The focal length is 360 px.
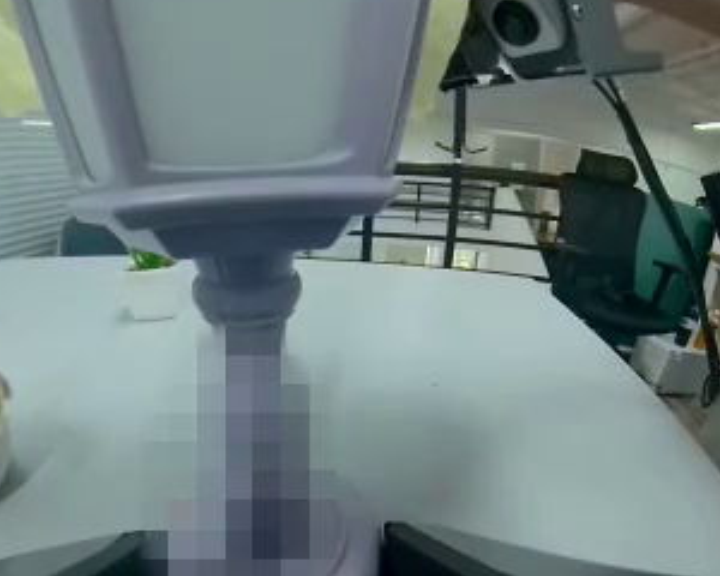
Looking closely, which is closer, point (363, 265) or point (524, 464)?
point (524, 464)

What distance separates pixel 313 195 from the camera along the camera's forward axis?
0.056m

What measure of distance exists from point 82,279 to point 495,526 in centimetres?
53.7

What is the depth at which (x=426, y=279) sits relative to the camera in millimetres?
462

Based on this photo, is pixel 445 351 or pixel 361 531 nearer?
pixel 361 531

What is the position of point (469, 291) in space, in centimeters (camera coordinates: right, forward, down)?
(12.6, 42.7, 0.3)

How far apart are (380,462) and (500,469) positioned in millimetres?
55

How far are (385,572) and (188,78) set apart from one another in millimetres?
131

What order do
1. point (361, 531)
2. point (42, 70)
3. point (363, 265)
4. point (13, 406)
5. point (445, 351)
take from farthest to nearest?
point (363, 265) → point (445, 351) → point (13, 406) → point (361, 531) → point (42, 70)

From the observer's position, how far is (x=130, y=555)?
6.6 cm

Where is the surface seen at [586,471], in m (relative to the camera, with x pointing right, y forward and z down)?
(0.112, 0.151, 0.081)

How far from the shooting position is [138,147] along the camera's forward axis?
0.045 metres

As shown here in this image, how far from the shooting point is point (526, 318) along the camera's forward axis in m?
0.359

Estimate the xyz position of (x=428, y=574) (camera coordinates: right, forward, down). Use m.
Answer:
(0.021, 0.077, 0.072)

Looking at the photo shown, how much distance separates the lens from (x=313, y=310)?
32.7 cm

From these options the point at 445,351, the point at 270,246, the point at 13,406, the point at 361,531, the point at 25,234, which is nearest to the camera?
the point at 270,246

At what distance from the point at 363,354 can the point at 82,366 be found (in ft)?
0.654

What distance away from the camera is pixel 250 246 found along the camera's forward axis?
0.204 feet

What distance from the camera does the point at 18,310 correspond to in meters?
0.292

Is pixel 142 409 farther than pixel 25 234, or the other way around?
pixel 25 234

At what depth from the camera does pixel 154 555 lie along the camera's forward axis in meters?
0.074

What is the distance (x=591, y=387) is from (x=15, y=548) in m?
0.324

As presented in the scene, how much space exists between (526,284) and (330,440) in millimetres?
418
